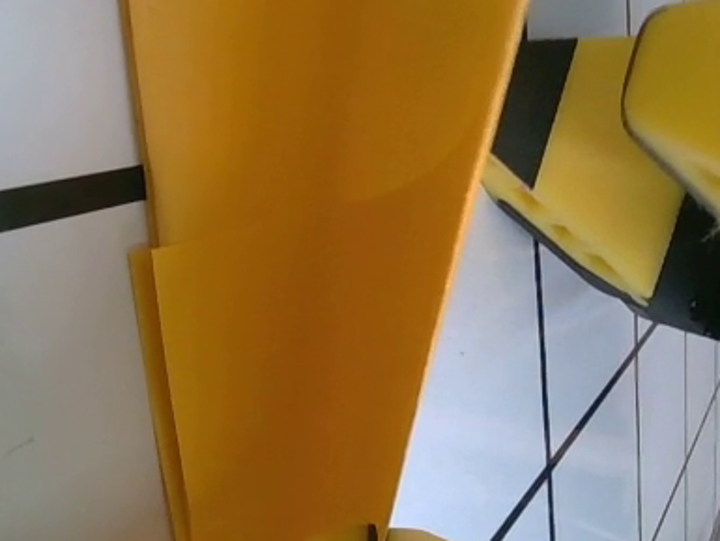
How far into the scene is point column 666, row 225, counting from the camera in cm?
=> 15.6
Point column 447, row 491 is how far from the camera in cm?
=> 15.5
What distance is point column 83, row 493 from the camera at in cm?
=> 8.1
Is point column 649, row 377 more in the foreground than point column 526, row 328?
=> No
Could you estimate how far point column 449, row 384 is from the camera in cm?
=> 15.5
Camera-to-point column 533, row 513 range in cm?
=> 19.9
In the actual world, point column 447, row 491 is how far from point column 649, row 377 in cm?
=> 18.4
